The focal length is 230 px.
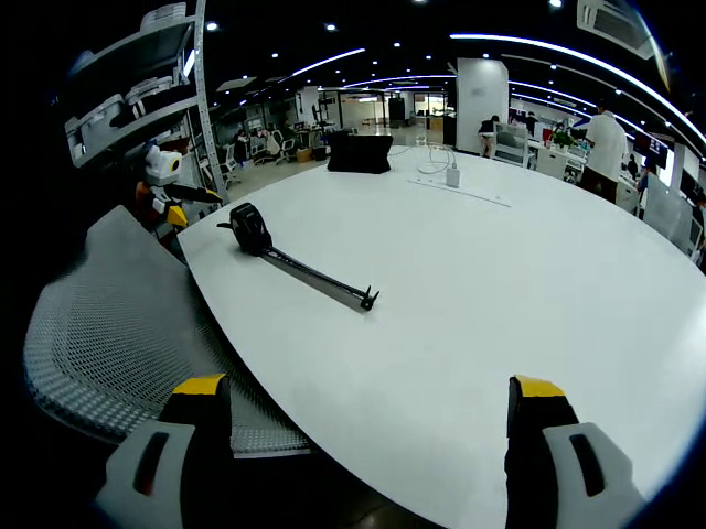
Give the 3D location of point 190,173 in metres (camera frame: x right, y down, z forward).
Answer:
(-1.005, -0.572, 1.013)

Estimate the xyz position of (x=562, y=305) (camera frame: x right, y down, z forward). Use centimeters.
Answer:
(27.3, 4.7, 23.0)

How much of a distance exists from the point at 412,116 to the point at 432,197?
6175 millimetres

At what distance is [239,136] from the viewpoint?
13.862ft

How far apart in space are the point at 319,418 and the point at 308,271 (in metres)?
0.20

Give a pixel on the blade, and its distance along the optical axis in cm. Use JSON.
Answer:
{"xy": [320, 278], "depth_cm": 30.9}

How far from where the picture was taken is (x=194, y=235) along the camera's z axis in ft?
1.67

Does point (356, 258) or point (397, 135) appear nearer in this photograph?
point (356, 258)

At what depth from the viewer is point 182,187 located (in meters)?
0.36

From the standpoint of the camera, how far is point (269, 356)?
0.23 meters

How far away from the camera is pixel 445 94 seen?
14.901 ft

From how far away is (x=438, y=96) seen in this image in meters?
4.65

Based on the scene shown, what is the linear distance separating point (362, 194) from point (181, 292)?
457 millimetres

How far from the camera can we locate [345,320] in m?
0.26

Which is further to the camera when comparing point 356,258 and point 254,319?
point 356,258

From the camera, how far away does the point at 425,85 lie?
458.7 centimetres

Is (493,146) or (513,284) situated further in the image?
(493,146)

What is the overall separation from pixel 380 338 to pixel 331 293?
93 millimetres
